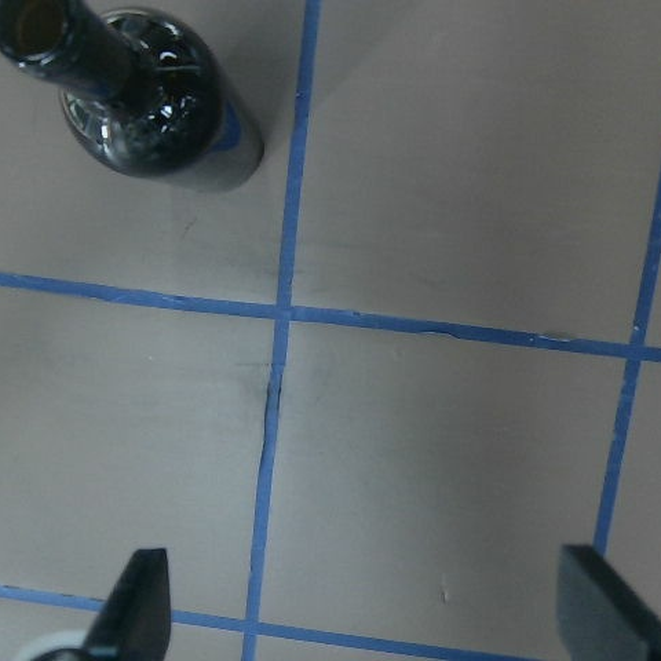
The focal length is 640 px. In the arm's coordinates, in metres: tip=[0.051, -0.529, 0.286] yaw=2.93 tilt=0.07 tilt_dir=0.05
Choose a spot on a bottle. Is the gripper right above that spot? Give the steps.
Bottle: pixel (150, 106)
Going straight down, the gripper lands at: (354, 364)
Gap right in the picture ≈ -0.083 m
Gap up in the picture ≈ 0.137 m
Picture right, in the arm's axes = (cos(yaw), sin(yaw)) = (cos(2.93), sin(2.93)) = (-0.978, 0.210)
Picture up, in the arm's axes = (-sin(yaw), cos(yaw)) = (-0.210, -0.978)
Move = gap right × picture right + gap up × picture up = -0.083 × (-0.978, 0.210) + 0.137 × (-0.210, -0.978) = (0.052, -0.151) m
Target = tip + move = (0.051, -0.529) + (0.052, -0.151) = (0.103, -0.680) m
Distance to move = √(0.052² + (-0.151)²) = 0.160 m
Lined up (within 0.02 m)? 0.160 ≥ 0.02, so no
